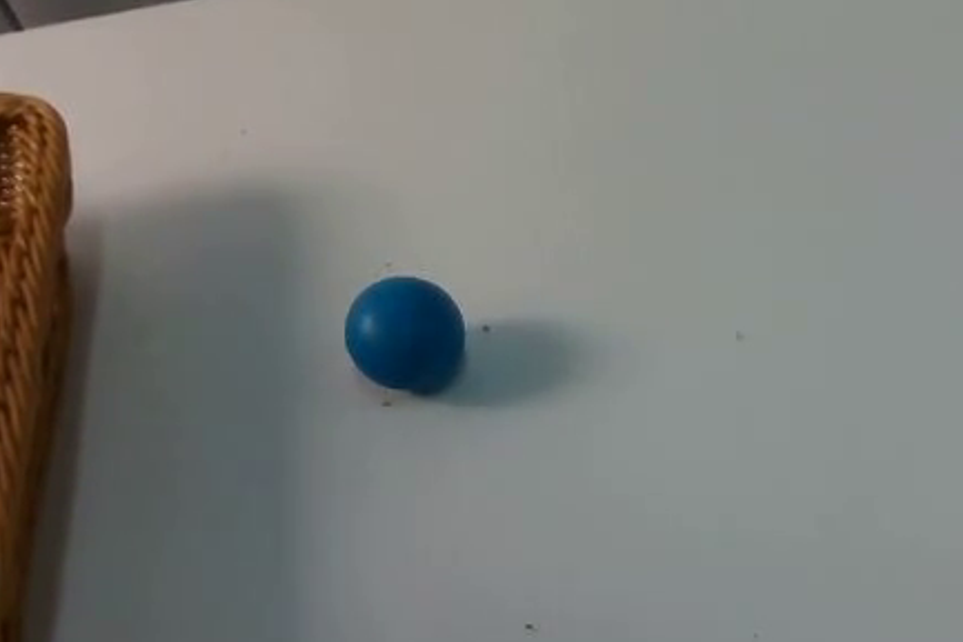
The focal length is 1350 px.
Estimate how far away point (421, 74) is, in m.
0.64
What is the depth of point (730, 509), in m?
0.46
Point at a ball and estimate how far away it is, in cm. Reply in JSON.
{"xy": [405, 334], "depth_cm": 48.0}
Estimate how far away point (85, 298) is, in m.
0.57
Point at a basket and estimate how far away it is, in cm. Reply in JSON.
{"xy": [10, 141], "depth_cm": 56.3}
